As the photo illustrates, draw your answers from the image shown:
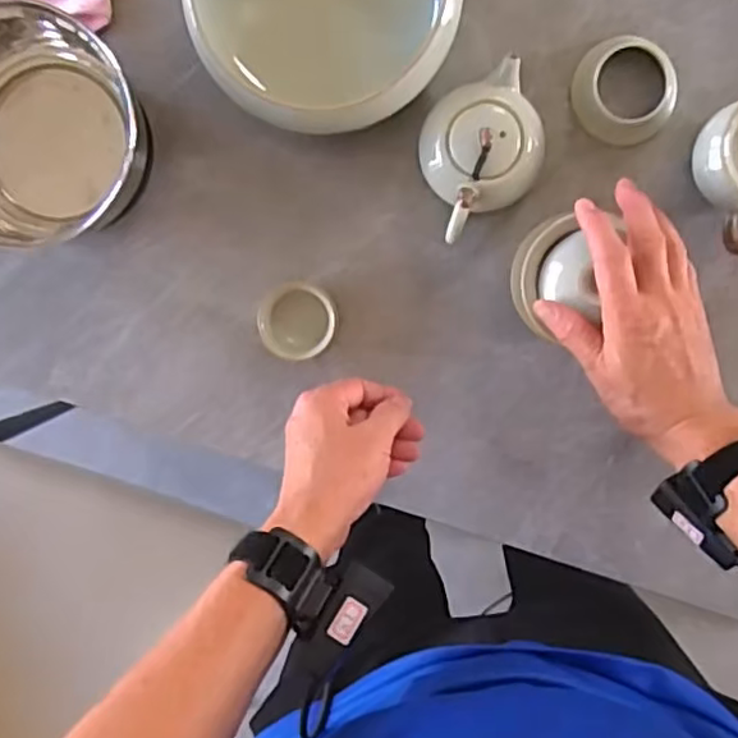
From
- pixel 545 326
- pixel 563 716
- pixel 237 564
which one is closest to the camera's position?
pixel 563 716

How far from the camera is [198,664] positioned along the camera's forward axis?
0.396 metres

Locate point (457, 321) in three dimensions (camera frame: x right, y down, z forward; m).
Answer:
(0.071, -0.038, 0.607)

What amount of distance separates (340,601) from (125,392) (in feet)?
0.942

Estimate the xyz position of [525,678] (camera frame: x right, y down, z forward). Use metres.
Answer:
(0.096, 0.189, 0.458)

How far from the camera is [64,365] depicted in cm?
63.8

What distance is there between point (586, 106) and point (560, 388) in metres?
0.216

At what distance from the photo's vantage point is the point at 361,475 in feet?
1.554

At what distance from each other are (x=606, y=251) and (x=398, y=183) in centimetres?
17.9

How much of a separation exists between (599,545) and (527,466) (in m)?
0.089

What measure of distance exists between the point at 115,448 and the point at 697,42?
1.112 metres

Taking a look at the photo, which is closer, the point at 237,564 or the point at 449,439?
the point at 237,564

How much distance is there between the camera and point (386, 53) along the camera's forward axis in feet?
1.908

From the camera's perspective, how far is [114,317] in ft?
2.047

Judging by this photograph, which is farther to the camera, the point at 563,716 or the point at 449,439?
the point at 449,439

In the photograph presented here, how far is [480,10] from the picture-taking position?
1.883 feet

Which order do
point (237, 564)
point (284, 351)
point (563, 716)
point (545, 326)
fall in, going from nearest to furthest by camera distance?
1. point (563, 716)
2. point (237, 564)
3. point (545, 326)
4. point (284, 351)

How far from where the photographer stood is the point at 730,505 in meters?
0.444

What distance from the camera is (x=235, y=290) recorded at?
2.020 ft

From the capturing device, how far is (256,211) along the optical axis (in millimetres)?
606

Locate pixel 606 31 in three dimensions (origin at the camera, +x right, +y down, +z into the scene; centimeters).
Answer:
(17.9, -25.4, 57.3)

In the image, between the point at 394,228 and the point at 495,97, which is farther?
the point at 394,228

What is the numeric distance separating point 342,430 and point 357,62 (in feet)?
0.950
